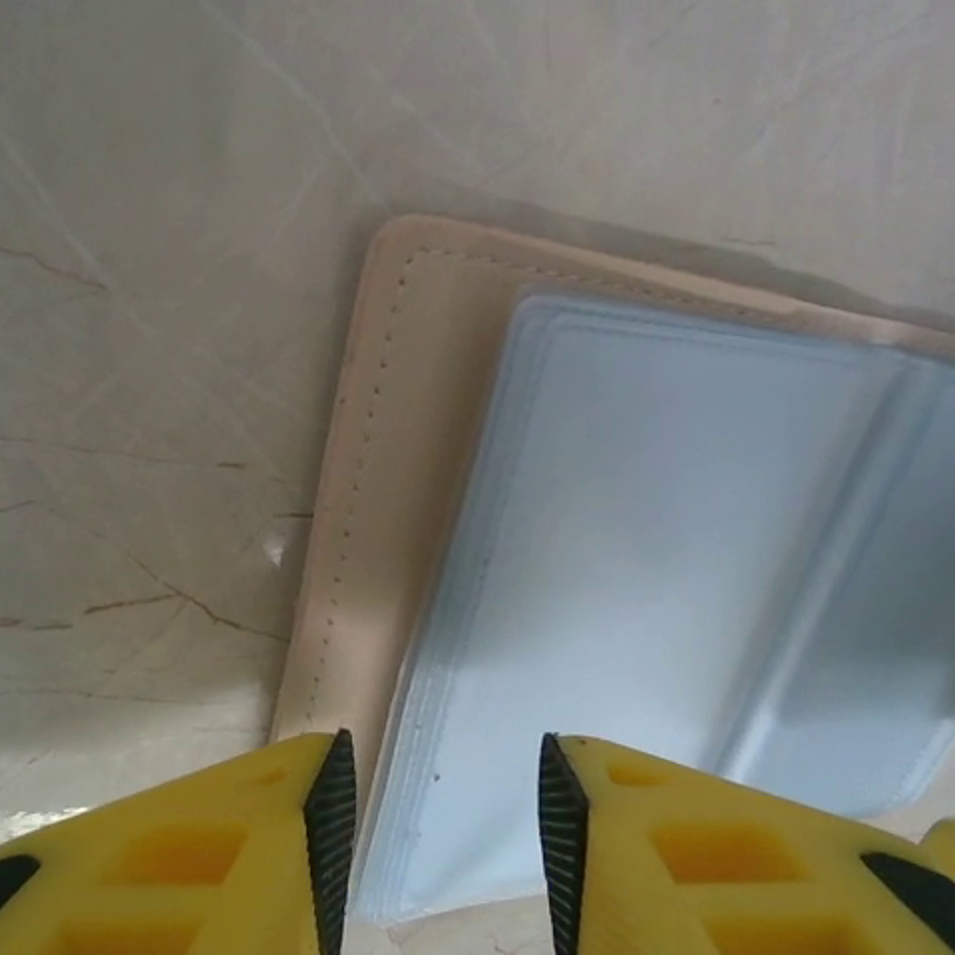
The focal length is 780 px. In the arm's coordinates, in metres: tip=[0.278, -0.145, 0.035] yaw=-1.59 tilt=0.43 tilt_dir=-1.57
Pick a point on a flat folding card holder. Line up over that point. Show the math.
Flat folding card holder: at (673, 577)
Where the gripper would land: (400, 697)
Gap right in the picture ≈ 0.041 m
Gap up in the picture ≈ 0.010 m
Picture right, in the arm's axes = (cos(yaw), sin(yaw)) = (cos(-1.59), sin(-1.59)) = (-0.019, -1.000)
Picture up, in the arm's axes = (-sin(yaw), cos(yaw)) = (1.000, -0.019)
Move = gap right × picture right + gap up × picture up = 0.041 × (-0.019, -1.000) + 0.010 × (1.000, -0.019) = (0.009, -0.041) m
Goal = tip + move = (0.278, -0.145) + (0.009, -0.041) = (0.287, -0.186) m
Length of the move = √(0.009² + (-0.041)²) = 0.042 m
Lined up before moving (within 0.02 m)? 0.042 ≥ 0.02, so no
